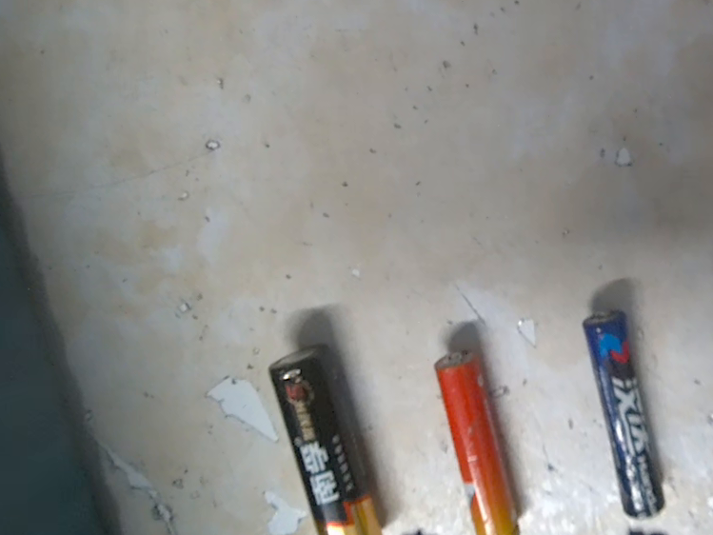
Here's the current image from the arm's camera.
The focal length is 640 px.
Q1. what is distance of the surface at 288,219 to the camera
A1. approximately 0.165 meters

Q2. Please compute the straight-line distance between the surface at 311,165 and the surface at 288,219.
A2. approximately 0.014 meters

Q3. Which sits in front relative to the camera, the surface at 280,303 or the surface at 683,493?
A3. the surface at 683,493

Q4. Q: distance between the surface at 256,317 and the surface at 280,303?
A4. approximately 0.008 meters

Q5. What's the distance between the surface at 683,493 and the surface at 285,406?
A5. approximately 0.094 meters

